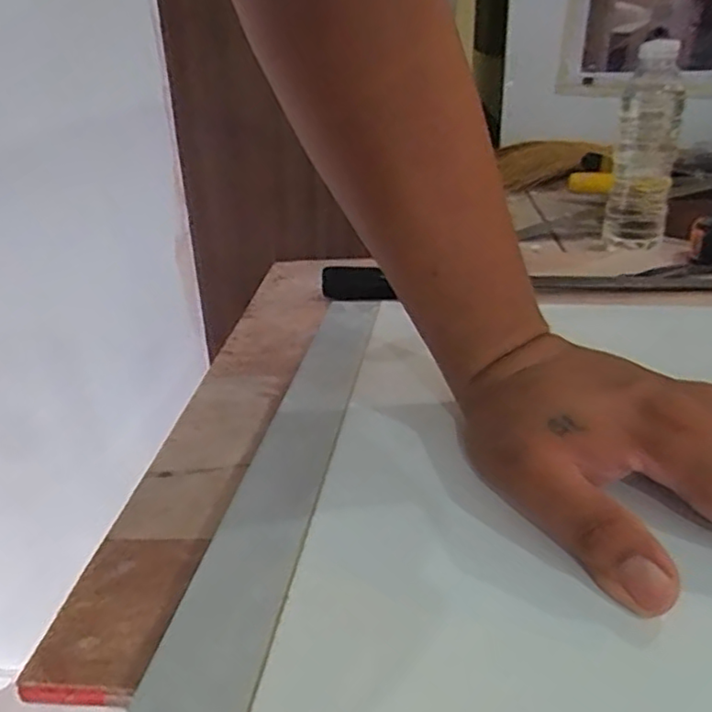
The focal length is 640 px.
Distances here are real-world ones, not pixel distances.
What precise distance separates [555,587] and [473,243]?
5.48 inches

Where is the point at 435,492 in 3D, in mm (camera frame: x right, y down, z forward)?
(33, 56, 261)

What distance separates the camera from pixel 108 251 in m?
0.765

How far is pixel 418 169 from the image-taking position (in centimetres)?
26.3

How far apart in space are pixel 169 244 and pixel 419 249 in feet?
1.704

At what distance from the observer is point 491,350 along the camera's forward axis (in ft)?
0.899

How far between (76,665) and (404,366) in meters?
0.213

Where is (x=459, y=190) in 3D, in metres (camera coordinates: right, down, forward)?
(0.043, -0.069, 0.264)

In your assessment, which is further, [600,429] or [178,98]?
[178,98]

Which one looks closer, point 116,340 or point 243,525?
point 243,525

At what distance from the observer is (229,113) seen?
2.087 ft

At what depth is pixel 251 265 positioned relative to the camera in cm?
71.0

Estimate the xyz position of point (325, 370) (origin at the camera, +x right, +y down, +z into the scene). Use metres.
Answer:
(-0.018, 0.008, 0.366)

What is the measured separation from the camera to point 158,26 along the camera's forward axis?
0.619 m

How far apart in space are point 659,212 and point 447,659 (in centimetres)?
54.0

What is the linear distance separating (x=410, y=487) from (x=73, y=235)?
2.147 feet

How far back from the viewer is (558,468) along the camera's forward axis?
0.745 ft

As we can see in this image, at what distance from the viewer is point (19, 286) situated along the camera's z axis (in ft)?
2.656

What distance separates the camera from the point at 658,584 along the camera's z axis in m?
0.200

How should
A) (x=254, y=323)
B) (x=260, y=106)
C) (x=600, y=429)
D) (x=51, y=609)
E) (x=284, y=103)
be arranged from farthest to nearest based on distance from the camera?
(x=51, y=609) → (x=260, y=106) → (x=254, y=323) → (x=284, y=103) → (x=600, y=429)

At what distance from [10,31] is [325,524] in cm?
69.6

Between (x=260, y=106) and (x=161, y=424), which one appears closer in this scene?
(x=260, y=106)

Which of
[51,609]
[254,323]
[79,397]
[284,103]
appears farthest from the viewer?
[51,609]
